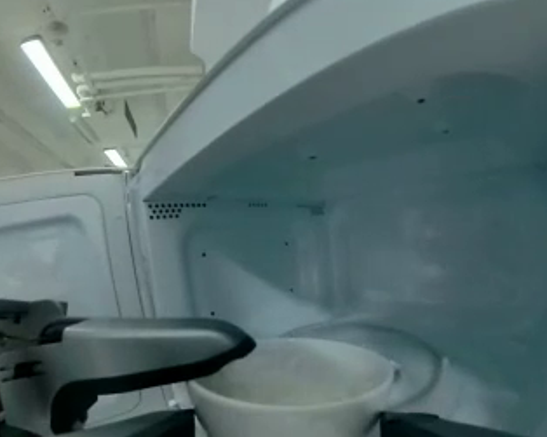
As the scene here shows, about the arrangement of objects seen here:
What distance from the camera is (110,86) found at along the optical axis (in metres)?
2.334

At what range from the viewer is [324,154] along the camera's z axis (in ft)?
0.756

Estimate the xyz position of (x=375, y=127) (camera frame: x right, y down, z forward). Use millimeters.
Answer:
(70, -65, 180)

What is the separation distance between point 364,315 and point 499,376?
20.0 cm

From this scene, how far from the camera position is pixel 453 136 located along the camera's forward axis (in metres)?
0.193

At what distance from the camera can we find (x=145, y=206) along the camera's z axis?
0.718 ft

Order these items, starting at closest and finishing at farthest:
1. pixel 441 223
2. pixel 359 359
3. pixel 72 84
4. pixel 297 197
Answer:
pixel 359 359, pixel 441 223, pixel 297 197, pixel 72 84

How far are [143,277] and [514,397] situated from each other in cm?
30.8

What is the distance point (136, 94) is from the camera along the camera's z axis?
252.6cm

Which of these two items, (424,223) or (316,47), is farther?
(424,223)

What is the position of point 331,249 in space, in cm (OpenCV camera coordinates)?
(8.6, 4.4, 38.1)

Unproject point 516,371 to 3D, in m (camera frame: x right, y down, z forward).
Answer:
(0.199, 0.111, 0.140)

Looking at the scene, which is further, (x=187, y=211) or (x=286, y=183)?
(x=286, y=183)

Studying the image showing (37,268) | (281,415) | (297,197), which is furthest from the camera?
(297,197)

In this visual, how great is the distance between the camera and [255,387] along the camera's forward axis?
3.73 inches

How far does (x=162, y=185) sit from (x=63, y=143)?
4.680 metres

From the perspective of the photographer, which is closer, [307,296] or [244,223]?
[244,223]

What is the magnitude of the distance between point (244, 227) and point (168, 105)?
3.480 metres

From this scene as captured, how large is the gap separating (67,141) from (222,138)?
474.3cm

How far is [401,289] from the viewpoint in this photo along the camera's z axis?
1.037 ft

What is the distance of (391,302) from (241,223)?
225mm

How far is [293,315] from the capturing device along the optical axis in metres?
0.330

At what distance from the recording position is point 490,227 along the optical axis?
231mm
